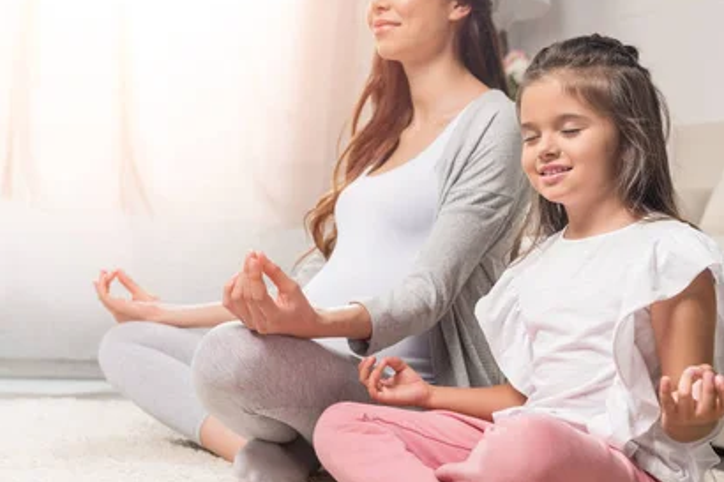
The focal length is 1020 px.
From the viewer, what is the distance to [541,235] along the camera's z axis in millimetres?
1254

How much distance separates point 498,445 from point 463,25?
0.73 m

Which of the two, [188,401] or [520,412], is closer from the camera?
[520,412]

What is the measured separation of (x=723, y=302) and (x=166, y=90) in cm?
222

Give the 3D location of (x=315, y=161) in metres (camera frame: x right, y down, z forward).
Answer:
(-0.15, -0.25, 3.24)

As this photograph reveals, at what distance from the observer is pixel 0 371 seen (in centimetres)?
275

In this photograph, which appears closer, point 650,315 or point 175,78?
point 650,315

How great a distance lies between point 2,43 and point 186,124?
567 millimetres

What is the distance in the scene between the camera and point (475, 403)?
1187 millimetres

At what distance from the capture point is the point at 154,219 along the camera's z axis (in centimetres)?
295

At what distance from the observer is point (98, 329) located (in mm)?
2885

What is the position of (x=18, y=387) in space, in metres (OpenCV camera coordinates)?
(-0.86, 0.37, 2.55)

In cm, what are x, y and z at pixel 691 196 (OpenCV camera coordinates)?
(82, -11, 255)

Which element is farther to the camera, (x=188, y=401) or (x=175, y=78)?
(x=175, y=78)

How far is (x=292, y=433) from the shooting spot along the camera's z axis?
133 cm

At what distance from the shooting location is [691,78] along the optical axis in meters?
3.14

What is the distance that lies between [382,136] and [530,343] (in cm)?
53

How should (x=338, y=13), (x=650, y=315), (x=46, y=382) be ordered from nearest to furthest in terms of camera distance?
(x=650, y=315), (x=46, y=382), (x=338, y=13)

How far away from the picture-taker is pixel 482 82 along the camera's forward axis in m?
1.50

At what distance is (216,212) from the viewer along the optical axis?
306 centimetres

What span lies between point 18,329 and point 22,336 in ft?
0.07

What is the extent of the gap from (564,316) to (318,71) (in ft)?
7.50

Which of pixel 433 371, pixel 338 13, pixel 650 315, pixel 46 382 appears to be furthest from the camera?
pixel 338 13
